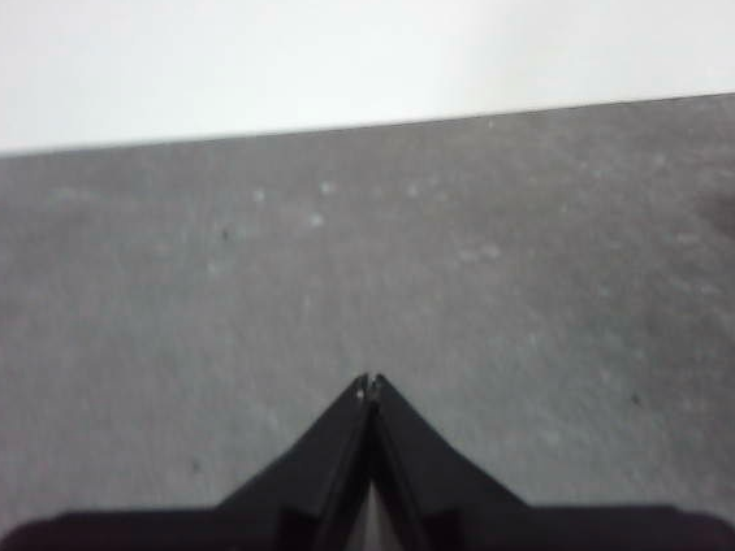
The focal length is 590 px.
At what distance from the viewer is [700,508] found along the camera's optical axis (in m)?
0.25

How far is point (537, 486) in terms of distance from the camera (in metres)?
0.26

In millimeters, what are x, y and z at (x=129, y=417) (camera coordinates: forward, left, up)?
(309, 124, -74)

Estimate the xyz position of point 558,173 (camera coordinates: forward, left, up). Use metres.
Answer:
(0.589, -0.191, 0.102)

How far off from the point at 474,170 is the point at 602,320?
0.27m

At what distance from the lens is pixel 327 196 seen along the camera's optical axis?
558mm

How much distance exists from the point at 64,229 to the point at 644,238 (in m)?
0.48

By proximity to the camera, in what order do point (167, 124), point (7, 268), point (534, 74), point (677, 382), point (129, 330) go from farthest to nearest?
point (534, 74) > point (167, 124) > point (7, 268) > point (129, 330) > point (677, 382)

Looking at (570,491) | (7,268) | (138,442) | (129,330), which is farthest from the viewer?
(7,268)

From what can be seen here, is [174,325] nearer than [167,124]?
Yes

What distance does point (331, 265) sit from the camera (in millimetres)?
442

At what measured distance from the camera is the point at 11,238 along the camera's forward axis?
50.0 centimetres

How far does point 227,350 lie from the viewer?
0.36 m

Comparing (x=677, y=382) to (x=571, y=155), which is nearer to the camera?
(x=677, y=382)

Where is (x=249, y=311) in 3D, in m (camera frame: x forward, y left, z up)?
(0.392, 0.079, -0.024)

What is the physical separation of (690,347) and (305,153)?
0.45 m

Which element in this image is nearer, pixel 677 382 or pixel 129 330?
pixel 677 382

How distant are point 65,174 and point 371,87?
0.36m

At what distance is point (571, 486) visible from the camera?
26.2cm

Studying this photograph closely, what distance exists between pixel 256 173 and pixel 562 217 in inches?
12.17

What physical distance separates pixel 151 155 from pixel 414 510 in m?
0.67

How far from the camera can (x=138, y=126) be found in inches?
27.95

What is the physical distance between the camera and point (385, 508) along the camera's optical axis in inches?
4.05
